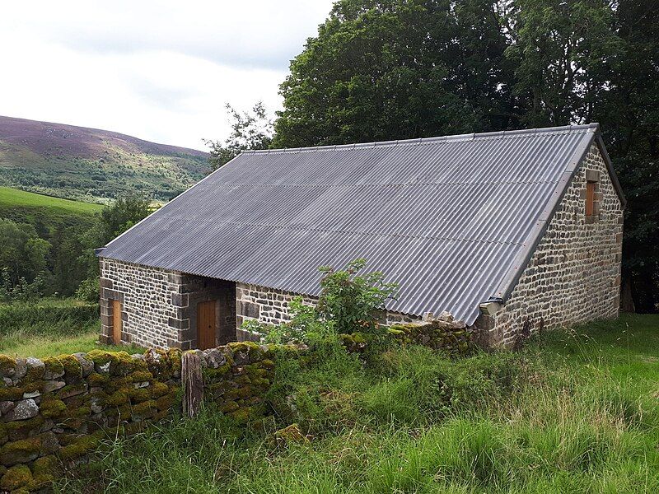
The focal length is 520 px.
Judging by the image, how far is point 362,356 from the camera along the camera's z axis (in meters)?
6.41

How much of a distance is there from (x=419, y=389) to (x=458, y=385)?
0.45 metres

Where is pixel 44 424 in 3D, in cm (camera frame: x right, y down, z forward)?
(-224, 139, 404)

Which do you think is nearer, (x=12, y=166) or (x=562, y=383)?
(x=562, y=383)

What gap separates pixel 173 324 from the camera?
13.5 m

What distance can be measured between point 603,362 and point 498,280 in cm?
212

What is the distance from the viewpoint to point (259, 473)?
13.4ft

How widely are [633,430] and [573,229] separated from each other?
665cm

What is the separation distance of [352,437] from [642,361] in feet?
22.0

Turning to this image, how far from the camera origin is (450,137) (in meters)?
13.8

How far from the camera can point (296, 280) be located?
1052 cm

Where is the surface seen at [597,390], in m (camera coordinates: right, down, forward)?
(2.85, 1.53, 5.48)

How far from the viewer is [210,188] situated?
17781 mm

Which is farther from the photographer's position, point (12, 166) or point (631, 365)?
point (12, 166)

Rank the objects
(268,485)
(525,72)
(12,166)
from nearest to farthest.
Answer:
1. (268,485)
2. (525,72)
3. (12,166)

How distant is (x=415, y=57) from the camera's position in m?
24.8

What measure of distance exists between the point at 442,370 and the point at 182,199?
45.6 ft

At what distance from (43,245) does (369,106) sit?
95.3ft

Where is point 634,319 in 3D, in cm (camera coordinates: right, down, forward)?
(819, 193, 1383)

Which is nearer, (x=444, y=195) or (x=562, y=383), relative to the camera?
(x=562, y=383)

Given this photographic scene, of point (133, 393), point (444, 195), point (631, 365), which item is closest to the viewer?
point (133, 393)

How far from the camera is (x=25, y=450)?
391cm

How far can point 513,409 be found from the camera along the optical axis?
5160 millimetres
